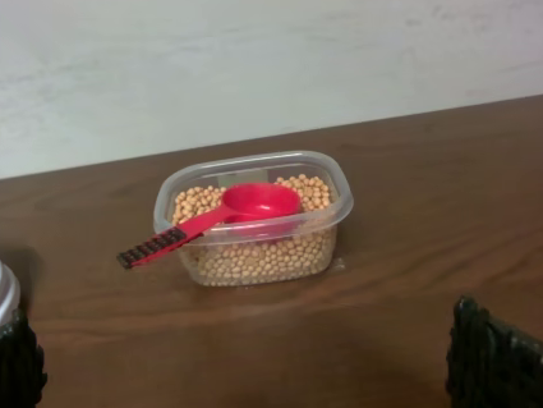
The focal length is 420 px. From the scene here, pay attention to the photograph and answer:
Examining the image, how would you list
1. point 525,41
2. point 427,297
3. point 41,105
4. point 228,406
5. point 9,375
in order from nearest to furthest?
point 9,375 < point 228,406 < point 427,297 < point 41,105 < point 525,41

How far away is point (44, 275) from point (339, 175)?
0.298 m

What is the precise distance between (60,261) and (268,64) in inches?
14.26

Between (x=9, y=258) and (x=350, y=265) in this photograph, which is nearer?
(x=350, y=265)

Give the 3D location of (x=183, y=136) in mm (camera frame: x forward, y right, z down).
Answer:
(599, -130, -99)

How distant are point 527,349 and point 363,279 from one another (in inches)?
10.73

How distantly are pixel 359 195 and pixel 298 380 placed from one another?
235 millimetres

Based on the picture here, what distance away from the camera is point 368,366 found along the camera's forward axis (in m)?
0.277

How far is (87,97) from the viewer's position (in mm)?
550

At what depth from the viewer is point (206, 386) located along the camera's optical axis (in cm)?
27.4

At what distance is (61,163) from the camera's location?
1.943 ft

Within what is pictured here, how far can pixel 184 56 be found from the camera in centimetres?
54.3

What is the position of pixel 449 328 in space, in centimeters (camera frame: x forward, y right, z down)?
(29.7, 12.2, 8.6)

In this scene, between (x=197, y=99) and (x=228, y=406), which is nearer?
(x=228, y=406)

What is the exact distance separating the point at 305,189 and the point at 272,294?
0.320ft

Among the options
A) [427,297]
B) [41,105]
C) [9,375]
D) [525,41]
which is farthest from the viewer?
[525,41]

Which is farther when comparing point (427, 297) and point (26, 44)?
point (26, 44)

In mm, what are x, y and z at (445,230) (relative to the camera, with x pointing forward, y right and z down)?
(390, 156, 24)

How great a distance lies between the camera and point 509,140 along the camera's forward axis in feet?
1.740

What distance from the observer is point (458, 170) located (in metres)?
0.480

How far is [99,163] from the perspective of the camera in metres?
0.601

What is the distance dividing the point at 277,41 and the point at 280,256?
1.113ft

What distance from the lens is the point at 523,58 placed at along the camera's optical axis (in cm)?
61.0
